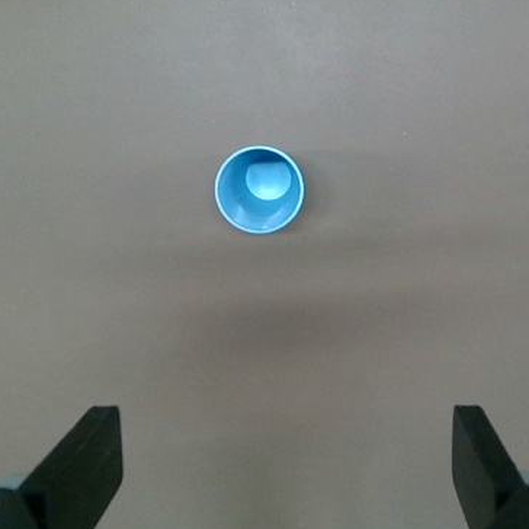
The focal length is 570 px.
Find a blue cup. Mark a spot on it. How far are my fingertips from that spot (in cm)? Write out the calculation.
Where the fingertips would meet: pixel (288, 418), depth ~ 16.4 cm
Blue cup: pixel (259, 180), depth ~ 58.3 cm
Ahead = object depth - fingertip depth = 58.3 - 16.4 = 41.9 cm
Right of the fingertips ~ -5.7 cm
Down from the fingertips ~ -8.7 cm
Distance = sqrt(ahead**2 + right**2 + down**2) = sqrt(41.9**2 + (-5.7)**2 + (-8.7)**2) = 43.2 cm
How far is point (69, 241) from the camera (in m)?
0.610
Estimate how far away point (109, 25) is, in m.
0.568
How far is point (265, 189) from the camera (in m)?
0.584
